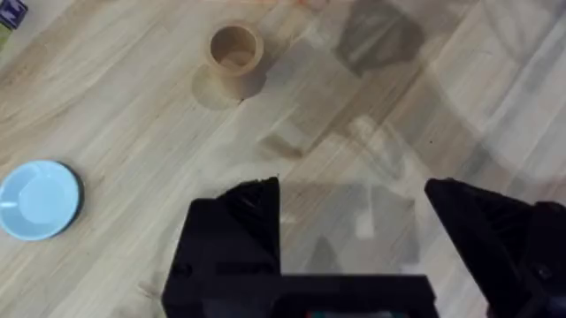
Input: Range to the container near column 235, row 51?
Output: about 34 cm
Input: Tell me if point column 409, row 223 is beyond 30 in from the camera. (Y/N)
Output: N
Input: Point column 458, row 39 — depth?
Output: about 38 cm
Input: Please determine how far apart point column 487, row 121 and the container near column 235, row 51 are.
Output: about 29 cm
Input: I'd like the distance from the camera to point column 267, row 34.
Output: about 37 cm
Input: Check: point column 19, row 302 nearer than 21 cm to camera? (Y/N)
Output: N
